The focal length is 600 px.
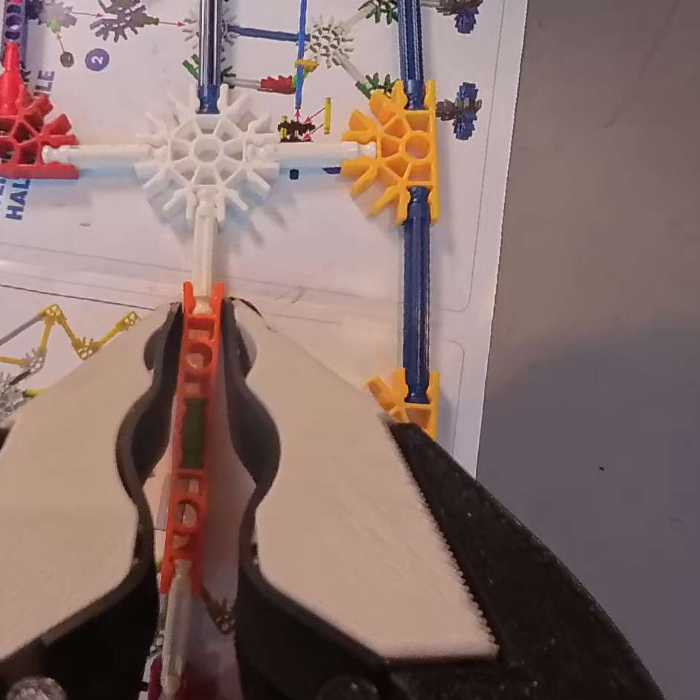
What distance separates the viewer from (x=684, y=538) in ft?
0.53

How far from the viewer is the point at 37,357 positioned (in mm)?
140

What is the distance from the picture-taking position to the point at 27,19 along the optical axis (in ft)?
0.51

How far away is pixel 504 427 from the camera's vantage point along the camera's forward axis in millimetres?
160

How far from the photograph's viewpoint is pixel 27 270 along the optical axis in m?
0.14

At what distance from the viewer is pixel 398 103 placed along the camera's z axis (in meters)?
0.17

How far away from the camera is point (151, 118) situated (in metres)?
0.15

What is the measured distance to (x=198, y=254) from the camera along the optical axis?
5.84 inches

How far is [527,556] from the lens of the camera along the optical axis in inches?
3.20
